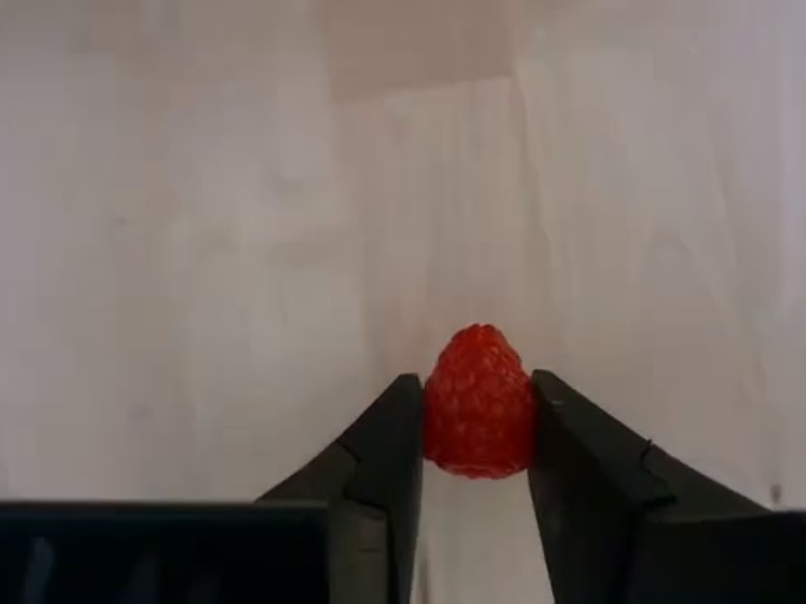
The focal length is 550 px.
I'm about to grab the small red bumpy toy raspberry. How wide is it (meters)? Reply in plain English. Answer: The span of the small red bumpy toy raspberry from edge to edge is 0.018 m.
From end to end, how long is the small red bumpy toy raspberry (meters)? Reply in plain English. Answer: In the real world, the longest dimension of the small red bumpy toy raspberry is about 0.027 m.
